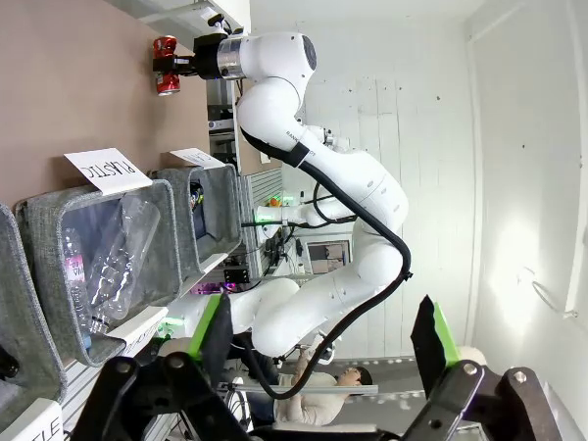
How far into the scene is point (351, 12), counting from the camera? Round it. 305 cm
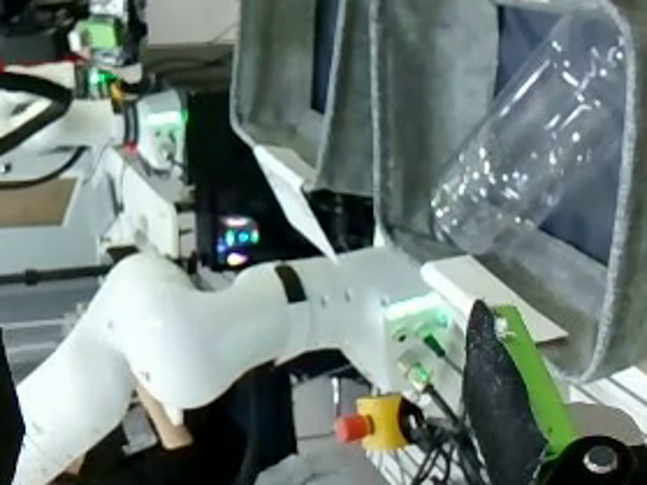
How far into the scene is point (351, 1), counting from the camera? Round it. 68 cm
